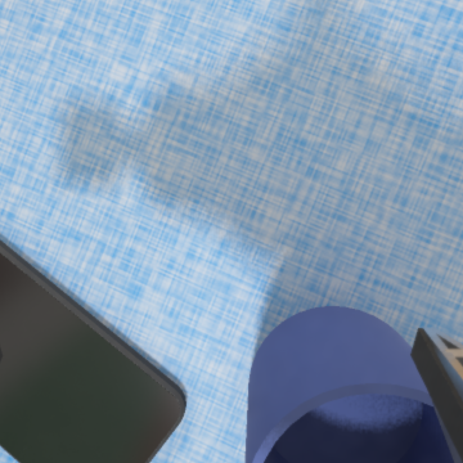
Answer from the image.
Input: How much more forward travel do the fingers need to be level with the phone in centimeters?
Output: ~7.0 centimetres
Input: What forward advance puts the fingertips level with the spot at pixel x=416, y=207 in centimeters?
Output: ~9.2 centimetres
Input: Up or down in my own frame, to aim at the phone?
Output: Down
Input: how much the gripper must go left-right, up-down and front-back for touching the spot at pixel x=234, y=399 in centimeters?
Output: Right 1.3 centimetres, down 10.2 centimetres, forward 5.7 centimetres
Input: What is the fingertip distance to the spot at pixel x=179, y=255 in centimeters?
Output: ~10.3 centimetres
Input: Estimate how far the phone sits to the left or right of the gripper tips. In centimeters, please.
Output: Left 7.4 centimetres
